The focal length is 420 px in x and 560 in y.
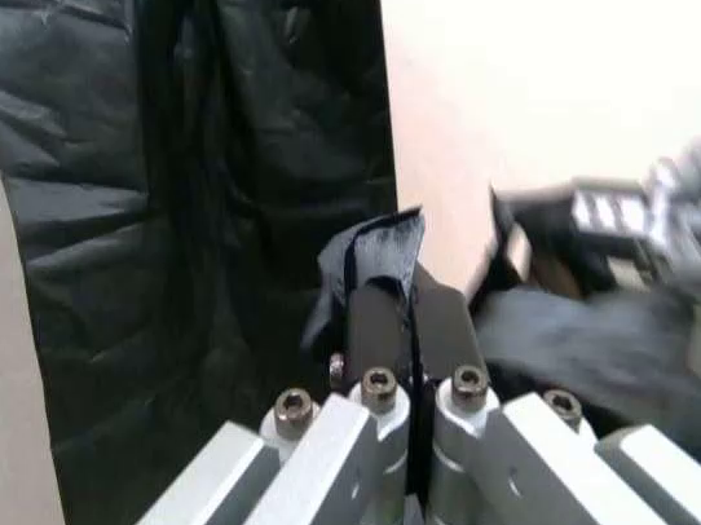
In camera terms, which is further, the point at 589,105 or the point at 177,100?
the point at 589,105

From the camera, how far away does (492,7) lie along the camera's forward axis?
1.829 feet

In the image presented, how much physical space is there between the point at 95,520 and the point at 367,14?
34.9 cm

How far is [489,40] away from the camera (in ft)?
1.82

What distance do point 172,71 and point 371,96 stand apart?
162 millimetres

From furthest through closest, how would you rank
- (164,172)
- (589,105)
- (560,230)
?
(589,105) > (164,172) > (560,230)

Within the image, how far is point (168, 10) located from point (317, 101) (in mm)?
121

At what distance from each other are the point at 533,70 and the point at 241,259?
47.3 centimetres

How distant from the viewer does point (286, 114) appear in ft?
1.17

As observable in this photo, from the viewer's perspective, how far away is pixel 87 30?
27.5 centimetres

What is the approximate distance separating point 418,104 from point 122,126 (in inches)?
12.78

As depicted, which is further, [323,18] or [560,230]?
[323,18]

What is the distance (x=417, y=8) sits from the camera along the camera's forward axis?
0.50m

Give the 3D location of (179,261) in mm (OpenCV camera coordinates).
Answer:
(-129, 0, 320)

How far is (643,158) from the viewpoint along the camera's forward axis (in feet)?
2.47

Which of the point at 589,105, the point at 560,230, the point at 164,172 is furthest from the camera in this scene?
the point at 589,105

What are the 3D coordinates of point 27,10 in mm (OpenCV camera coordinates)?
(-193, -113, 257)

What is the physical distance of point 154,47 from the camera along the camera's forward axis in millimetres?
304

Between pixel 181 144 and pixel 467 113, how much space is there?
360 mm

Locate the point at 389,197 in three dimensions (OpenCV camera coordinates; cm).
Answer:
(3.7, -4.5, 39.0)

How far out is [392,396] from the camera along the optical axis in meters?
0.09

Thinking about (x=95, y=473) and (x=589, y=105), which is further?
(x=589, y=105)

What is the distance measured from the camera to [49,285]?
251mm
